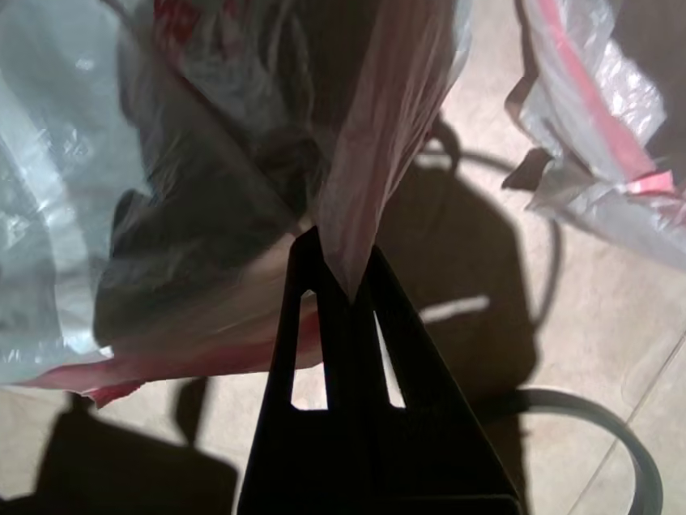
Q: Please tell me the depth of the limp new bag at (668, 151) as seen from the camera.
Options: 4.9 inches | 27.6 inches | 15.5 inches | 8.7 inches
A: 15.5 inches
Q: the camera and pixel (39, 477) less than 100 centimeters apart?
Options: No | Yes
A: Yes
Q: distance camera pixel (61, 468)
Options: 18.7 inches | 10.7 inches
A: 18.7 inches
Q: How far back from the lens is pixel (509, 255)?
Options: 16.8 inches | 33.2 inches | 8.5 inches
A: 16.8 inches
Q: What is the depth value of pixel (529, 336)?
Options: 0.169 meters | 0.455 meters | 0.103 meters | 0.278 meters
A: 0.455 meters
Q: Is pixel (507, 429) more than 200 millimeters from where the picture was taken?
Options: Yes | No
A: Yes
